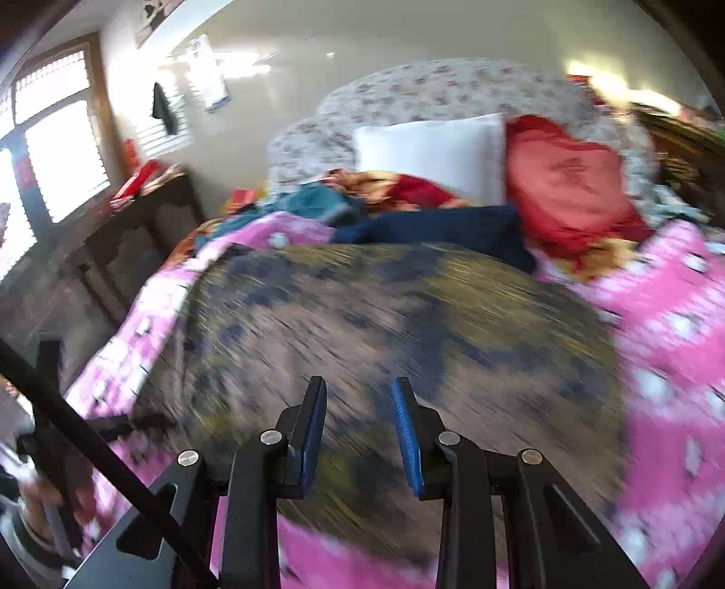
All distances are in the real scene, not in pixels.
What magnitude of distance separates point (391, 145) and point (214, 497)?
0.764 metres

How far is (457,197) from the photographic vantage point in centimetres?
51.0

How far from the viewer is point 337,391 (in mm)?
194

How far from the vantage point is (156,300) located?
1.312 ft

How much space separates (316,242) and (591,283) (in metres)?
0.510

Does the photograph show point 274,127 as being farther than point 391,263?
Yes

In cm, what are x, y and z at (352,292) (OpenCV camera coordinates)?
(-0.5, -1.8, 25.1)

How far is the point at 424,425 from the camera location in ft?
0.272

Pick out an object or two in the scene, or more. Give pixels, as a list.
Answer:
- window (59,149)

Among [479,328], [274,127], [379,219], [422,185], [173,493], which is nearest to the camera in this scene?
[173,493]

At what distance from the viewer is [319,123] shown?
0.772 m

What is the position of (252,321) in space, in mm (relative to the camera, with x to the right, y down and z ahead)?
(-105, 10, 264)

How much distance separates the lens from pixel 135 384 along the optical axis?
11.57 inches

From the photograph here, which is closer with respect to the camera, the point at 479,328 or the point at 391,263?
the point at 479,328

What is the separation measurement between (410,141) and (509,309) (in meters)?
0.593

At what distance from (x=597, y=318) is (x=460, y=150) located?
1.835 ft

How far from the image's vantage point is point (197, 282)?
32.5 cm

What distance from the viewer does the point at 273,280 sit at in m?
0.288
